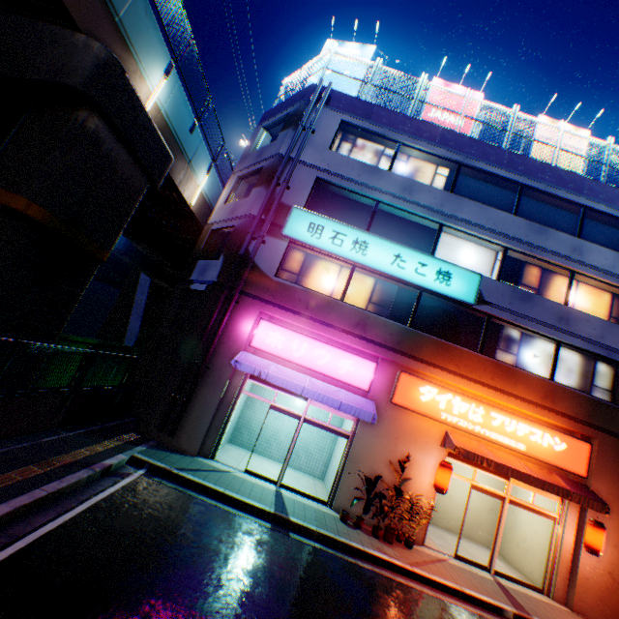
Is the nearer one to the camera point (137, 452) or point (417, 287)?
point (137, 452)

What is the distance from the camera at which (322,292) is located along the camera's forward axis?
40.3 feet

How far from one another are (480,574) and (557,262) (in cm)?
1141

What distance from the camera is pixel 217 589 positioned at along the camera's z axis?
17.3 feet

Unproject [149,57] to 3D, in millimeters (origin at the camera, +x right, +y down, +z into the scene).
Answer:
(-4958, -7804, 9586)

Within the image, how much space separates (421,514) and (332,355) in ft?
18.6

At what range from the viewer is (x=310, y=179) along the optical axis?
12656 millimetres

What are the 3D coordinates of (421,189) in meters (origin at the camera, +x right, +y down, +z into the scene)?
(4.60, -4.96, 12.76)

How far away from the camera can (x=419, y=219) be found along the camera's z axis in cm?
1286

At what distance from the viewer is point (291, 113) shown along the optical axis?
13.8 m

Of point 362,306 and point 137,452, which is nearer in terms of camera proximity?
point 137,452

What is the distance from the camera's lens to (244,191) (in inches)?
599

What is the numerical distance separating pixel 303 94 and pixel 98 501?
635 inches

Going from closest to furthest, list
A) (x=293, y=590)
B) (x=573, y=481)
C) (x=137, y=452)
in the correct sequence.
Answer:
(x=293, y=590) < (x=137, y=452) < (x=573, y=481)

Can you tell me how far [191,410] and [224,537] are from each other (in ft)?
14.9

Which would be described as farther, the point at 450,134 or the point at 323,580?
the point at 450,134

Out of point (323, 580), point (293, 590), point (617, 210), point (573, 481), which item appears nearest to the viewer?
point (293, 590)

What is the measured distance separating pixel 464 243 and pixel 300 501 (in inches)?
458

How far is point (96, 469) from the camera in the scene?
7.12 meters

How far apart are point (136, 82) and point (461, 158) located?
12.4 metres

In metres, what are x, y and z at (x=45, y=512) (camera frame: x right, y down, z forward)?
(-4.68, 3.60, 5.50)

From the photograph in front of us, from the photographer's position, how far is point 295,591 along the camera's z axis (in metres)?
5.99

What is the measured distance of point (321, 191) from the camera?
13297 mm
